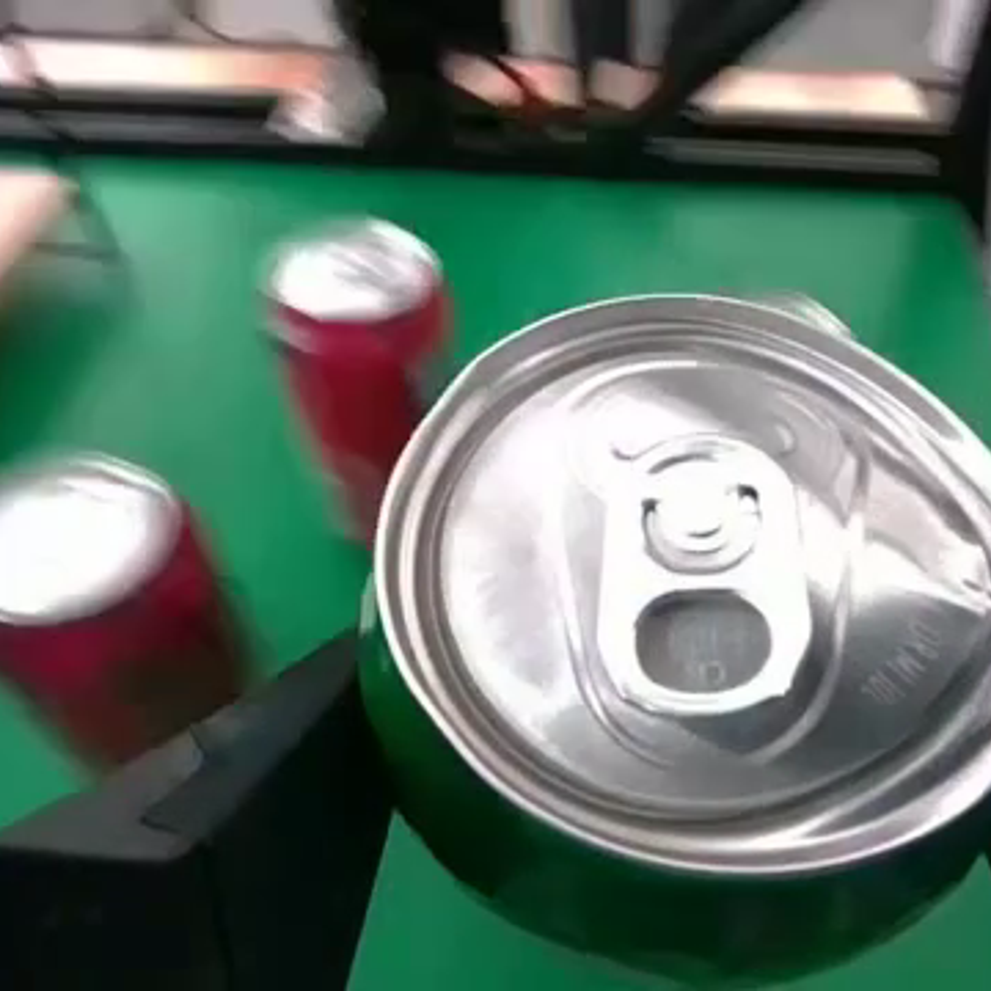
<question>To crop the red can at pixel 70,576 out of this picture while leaving the green can at pixel 717,615 in, which edge, right or left, should the crop come from? Return JSON.</question>
<answer>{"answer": "left"}</answer>
<question>To put a marker next to the red can at pixel 70,576 on the side farthest from the green can at pixel 717,615, should it go on the left or right of the red can at pixel 70,576 in the photo? Return JSON.</question>
<answer>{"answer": "left"}</answer>
<question>Assuming the red can at pixel 70,576 and the green can at pixel 717,615 were identical in real size, which would cover more pixels, the red can at pixel 70,576 or the green can at pixel 717,615? Return JSON.</question>
<answer>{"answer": "the green can"}</answer>
